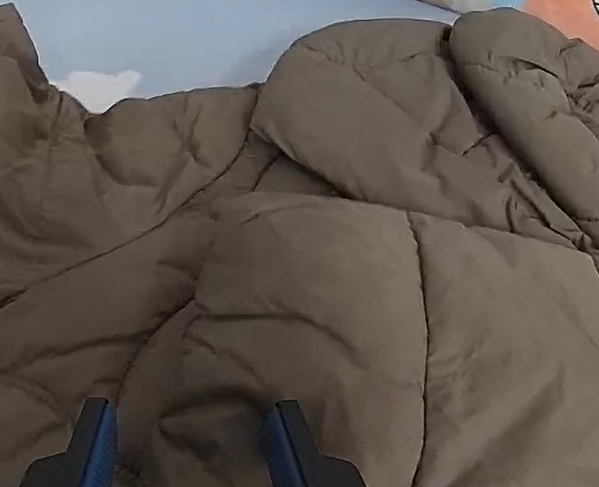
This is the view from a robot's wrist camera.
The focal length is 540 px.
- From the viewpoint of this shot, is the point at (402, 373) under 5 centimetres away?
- No
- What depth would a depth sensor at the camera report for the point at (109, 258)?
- Around 17.9 centimetres
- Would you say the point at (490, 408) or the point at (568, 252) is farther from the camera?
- The point at (568, 252)
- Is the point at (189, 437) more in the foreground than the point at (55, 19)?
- Yes
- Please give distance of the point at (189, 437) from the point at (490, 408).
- Around 7.5 centimetres
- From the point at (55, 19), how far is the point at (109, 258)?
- Around 30.6 centimetres
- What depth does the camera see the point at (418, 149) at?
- Around 21.6 centimetres
